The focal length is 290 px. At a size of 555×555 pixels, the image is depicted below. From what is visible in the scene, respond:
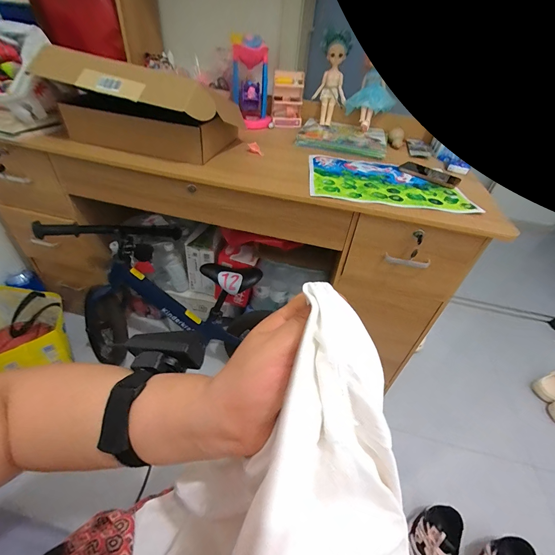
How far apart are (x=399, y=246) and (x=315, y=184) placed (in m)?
0.237

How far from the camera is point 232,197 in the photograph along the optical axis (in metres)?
0.677

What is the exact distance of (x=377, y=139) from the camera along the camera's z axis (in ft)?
2.968

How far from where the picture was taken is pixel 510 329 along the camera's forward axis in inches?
59.52

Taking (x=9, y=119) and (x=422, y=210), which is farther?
(x=9, y=119)

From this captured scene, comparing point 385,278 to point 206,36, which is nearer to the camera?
point 385,278

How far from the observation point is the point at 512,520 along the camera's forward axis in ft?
2.987

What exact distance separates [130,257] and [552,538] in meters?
1.496

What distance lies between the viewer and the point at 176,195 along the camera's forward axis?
717 millimetres

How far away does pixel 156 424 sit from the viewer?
0.209 meters

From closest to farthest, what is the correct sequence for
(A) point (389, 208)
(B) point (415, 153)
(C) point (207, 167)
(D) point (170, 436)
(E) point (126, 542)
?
(D) point (170, 436)
(E) point (126, 542)
(A) point (389, 208)
(C) point (207, 167)
(B) point (415, 153)

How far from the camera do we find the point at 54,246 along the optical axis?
94.0cm

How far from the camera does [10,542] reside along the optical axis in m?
0.430

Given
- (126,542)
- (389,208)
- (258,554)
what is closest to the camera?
(258,554)

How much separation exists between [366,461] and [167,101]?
661 millimetres

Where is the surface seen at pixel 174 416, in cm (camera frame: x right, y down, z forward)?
(-7.4, 10.0, 20.7)

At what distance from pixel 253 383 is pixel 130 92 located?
654 mm

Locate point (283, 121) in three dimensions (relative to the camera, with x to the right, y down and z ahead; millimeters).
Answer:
(20, -560, 1034)

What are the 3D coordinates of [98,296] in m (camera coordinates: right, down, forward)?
(-0.581, 0.063, 0.933)

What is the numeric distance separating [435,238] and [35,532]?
0.888m

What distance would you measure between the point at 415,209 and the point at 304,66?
748mm

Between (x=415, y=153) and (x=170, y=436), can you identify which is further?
(x=415, y=153)

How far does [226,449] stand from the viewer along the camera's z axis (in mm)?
198
